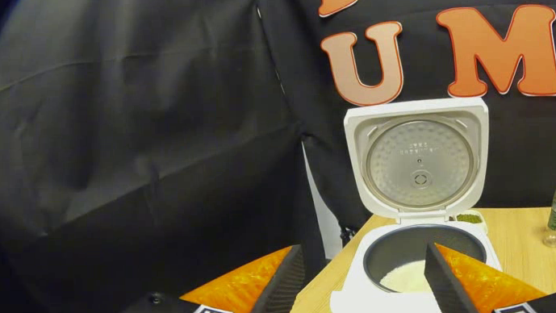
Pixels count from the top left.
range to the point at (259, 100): 104.2 centimeters
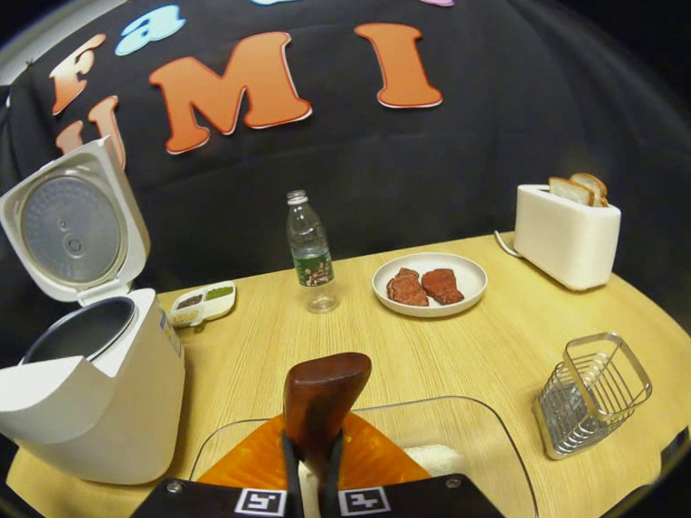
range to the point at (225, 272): 70.3 centimeters
